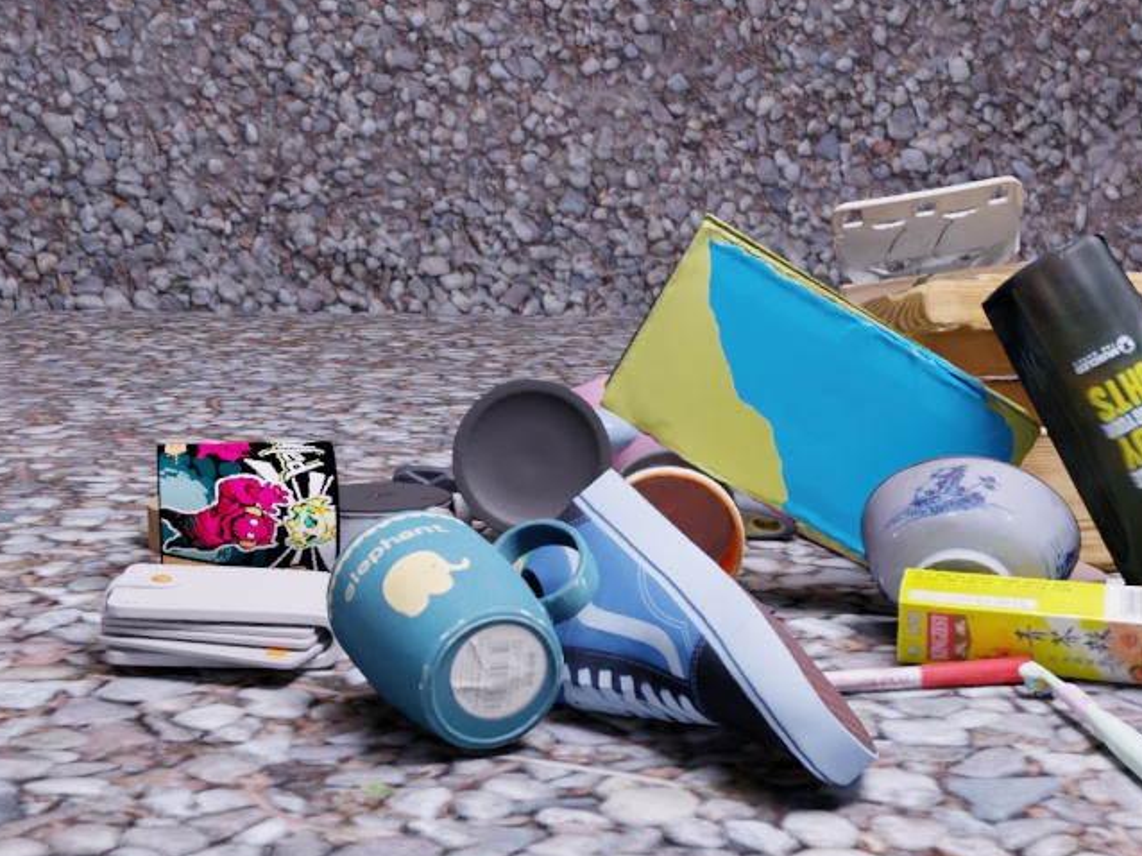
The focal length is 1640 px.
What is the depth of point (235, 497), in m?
0.926
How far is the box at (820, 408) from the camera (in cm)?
91.6
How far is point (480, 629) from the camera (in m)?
0.672
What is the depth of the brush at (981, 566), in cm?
95.2
